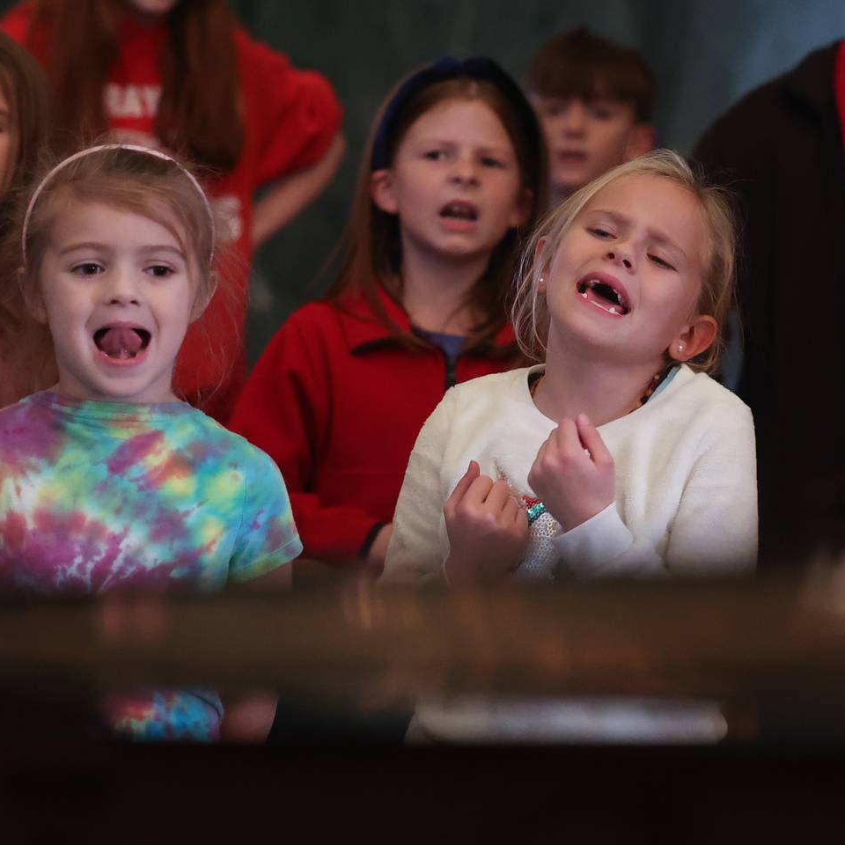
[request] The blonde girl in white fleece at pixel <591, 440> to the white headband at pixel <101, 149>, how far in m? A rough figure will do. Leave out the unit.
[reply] 0.5
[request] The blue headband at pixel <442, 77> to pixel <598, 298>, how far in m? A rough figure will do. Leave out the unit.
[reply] 0.7
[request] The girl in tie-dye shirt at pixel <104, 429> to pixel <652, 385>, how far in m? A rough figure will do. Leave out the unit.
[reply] 0.4
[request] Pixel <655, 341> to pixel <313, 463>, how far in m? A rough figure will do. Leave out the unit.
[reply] 0.6
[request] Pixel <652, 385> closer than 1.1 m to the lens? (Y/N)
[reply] N.
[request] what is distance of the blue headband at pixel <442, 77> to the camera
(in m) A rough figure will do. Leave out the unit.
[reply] 2.6
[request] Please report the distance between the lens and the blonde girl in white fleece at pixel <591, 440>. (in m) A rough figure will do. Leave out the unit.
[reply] 1.8
